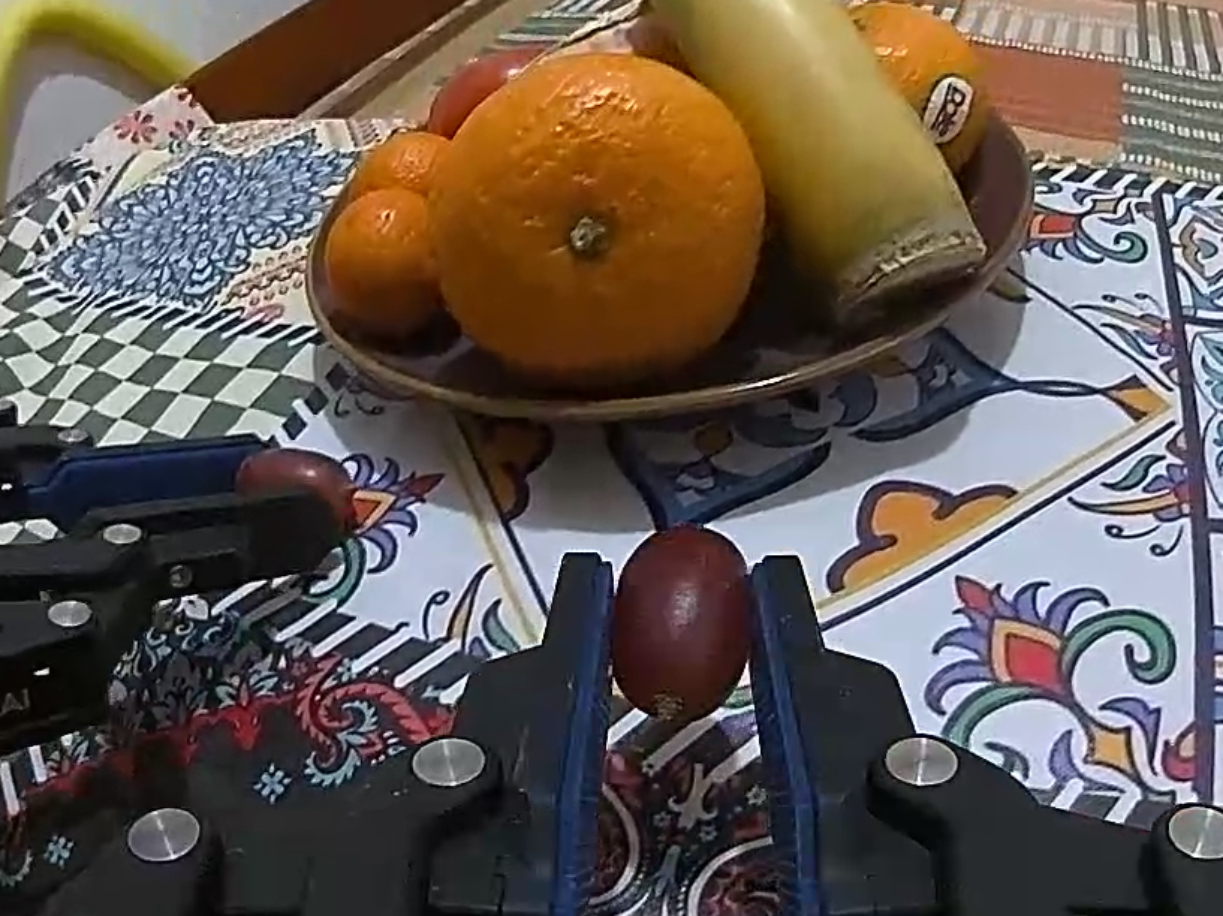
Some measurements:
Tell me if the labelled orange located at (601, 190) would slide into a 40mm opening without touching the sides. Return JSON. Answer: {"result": false}
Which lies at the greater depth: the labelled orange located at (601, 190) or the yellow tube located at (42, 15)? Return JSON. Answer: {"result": "yellow tube"}
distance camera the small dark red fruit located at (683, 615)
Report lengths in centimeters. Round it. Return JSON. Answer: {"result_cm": 12}
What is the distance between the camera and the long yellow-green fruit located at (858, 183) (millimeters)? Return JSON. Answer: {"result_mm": 173}
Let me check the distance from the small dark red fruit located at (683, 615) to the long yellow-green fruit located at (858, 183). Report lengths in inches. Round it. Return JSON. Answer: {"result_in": 4}
